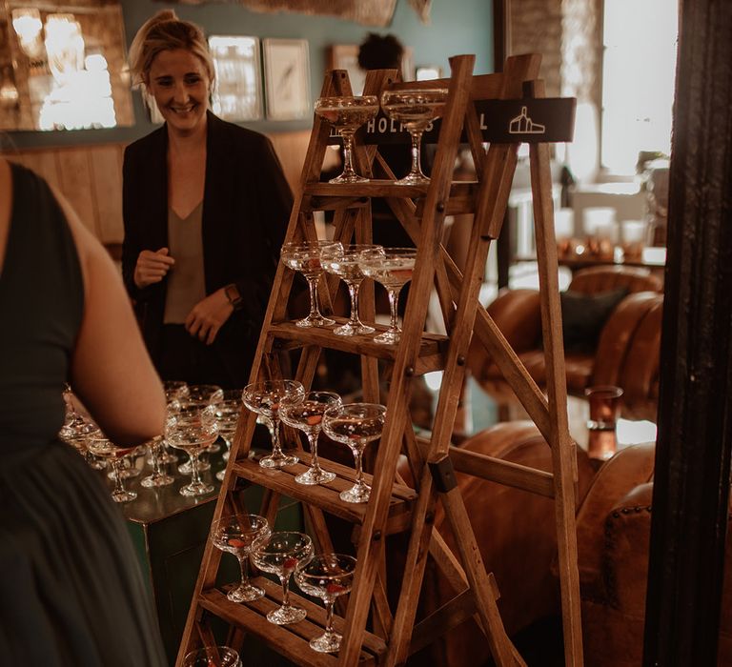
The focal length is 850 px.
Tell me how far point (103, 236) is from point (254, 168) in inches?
73.1

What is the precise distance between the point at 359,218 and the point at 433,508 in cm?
68

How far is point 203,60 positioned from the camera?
257 centimetres

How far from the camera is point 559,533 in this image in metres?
1.68

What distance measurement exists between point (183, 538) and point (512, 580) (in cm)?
94

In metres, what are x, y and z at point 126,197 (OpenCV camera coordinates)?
(-0.77, -0.44, 2.73)

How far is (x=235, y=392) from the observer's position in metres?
2.44

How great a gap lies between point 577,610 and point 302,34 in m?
5.03

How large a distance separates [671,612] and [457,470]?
20.1 inches

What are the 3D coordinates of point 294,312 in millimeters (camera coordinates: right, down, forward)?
(-342, -103, 4086)

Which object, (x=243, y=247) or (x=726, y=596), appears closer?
(x=726, y=596)

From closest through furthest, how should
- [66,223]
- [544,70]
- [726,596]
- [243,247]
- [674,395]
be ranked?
[66,223] → [674,395] → [726,596] → [243,247] → [544,70]

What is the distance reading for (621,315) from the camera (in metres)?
3.71

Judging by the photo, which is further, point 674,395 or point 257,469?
point 257,469

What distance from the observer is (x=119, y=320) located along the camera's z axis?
1.15m

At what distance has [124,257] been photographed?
2752 millimetres

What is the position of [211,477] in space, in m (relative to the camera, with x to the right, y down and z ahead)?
(-0.41, 0.38, 2.23)

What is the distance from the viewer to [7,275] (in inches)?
41.1

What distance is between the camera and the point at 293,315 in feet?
13.3

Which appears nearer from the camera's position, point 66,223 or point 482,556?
point 66,223

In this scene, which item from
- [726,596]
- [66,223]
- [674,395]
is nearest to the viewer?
[66,223]

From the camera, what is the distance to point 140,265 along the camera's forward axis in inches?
101

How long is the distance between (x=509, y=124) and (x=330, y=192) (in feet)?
1.28
